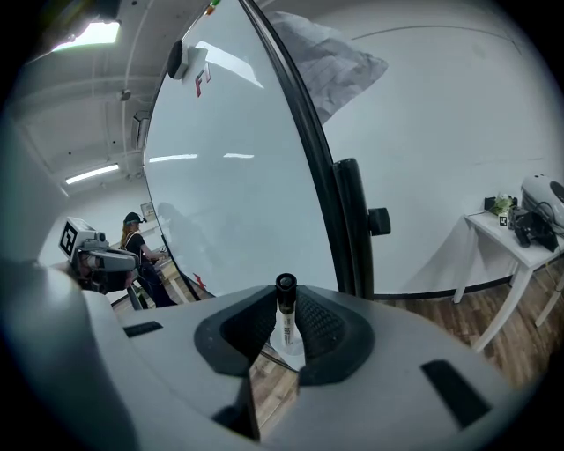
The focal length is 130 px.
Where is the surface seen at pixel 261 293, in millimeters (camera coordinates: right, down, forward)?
(-17, 51, 89)

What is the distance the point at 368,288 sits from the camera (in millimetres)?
116

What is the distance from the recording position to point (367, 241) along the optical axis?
0.10 meters

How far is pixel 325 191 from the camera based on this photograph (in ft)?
0.39

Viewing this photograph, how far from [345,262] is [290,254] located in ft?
0.23

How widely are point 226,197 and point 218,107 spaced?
143 millimetres

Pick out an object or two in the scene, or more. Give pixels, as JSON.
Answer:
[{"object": "marker", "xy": [285, 322]}, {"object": "white wall", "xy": [459, 131]}]

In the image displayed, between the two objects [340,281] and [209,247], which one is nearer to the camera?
[340,281]

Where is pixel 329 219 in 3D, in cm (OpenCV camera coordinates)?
(4.3, -0.3, 12.6)

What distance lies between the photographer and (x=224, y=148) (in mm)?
172

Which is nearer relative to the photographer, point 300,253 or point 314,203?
point 314,203

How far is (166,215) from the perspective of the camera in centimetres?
52.9

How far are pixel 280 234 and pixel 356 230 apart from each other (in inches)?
3.62

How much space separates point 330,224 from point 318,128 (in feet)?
0.30

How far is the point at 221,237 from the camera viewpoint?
251 mm

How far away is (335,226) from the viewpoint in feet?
0.41

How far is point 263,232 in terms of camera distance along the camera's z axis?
0.18 meters

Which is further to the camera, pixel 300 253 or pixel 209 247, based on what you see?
pixel 209 247
